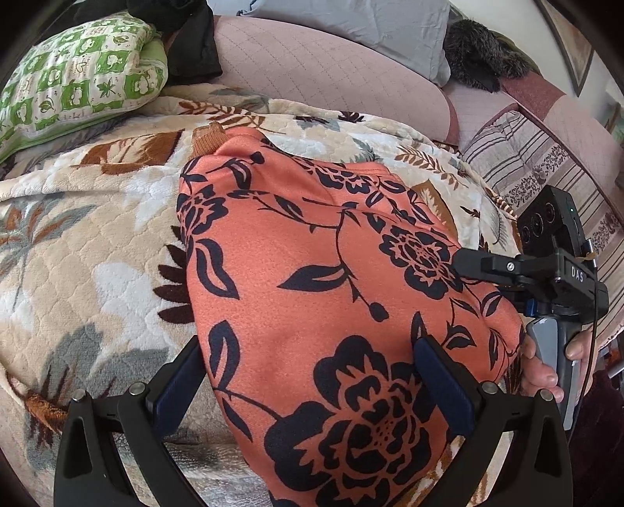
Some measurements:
- Point to the brown ribbed cuff.
- (208, 139)
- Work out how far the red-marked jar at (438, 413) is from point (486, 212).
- I don't see the red-marked jar anywhere in the frame.
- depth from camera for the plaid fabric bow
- This image doesn't seem to have a plaid fabric bow in it.
- Which is at less depth: the pink quilted headboard cushion at (320, 74) or point (363, 116)?
- The pink quilted headboard cushion at (320, 74)
